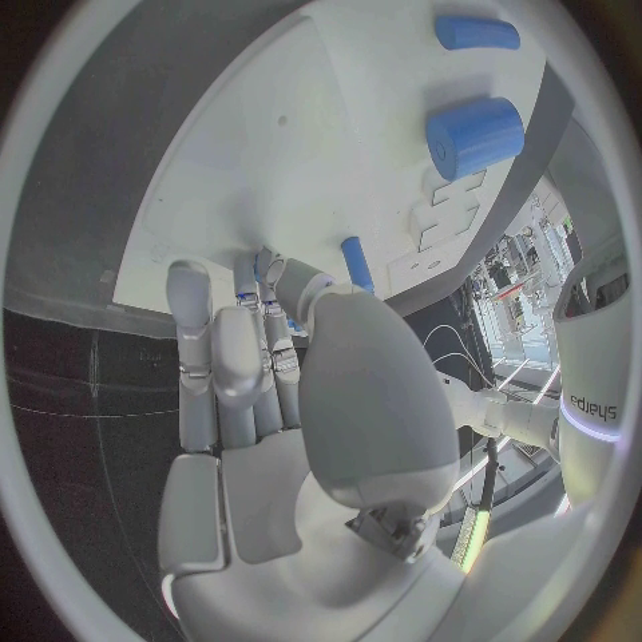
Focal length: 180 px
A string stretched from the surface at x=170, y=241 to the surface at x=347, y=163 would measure 12.7 cm.
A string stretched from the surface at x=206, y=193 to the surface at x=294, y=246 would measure 8.2 cm.
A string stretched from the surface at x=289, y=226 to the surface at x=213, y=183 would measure 6.2 cm.
